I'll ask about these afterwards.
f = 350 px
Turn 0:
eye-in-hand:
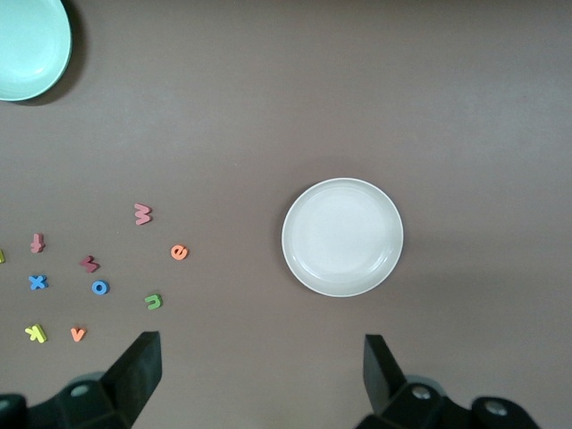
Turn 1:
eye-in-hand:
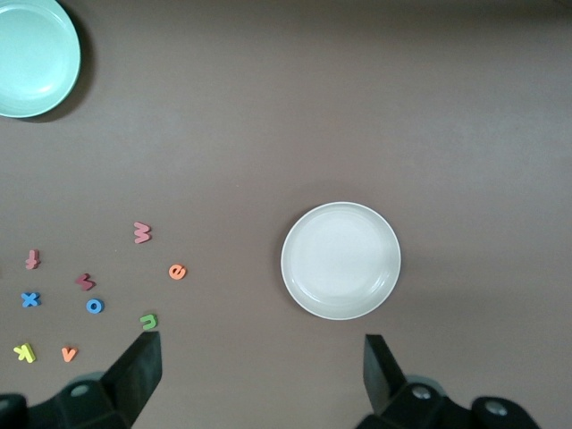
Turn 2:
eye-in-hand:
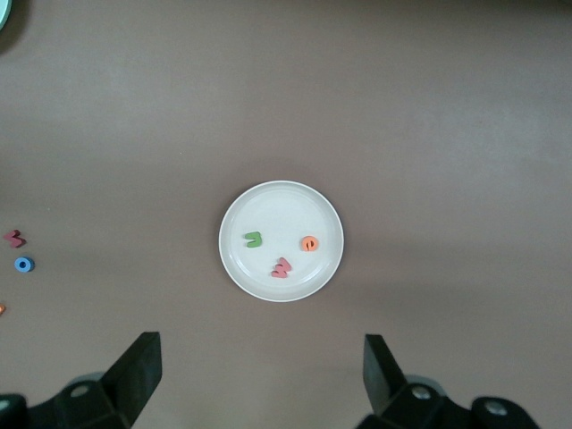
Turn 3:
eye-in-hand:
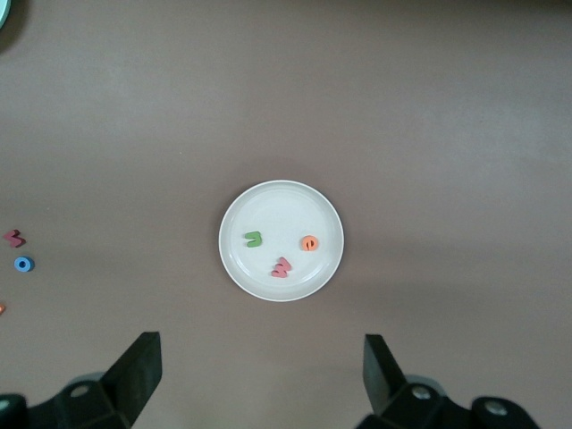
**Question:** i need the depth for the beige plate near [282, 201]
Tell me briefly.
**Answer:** Approximately 55.5 centimetres.

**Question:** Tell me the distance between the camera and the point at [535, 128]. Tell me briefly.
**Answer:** It's 55.2 centimetres away.

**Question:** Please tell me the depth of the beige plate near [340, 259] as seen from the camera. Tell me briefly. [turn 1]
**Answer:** Close to 58.9 centimetres.

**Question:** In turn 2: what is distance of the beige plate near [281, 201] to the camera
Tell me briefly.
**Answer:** I'd say 55.6 centimetres.

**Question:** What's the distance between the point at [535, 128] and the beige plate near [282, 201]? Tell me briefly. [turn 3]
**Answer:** I get 42.6 centimetres.

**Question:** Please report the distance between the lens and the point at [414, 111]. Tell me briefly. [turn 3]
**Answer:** 54.2 centimetres or so.

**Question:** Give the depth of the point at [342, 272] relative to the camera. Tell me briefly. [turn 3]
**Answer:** 58.5 centimetres from the camera.

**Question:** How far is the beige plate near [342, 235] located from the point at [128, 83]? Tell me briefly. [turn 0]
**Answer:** Best guess: 42.5 centimetres.

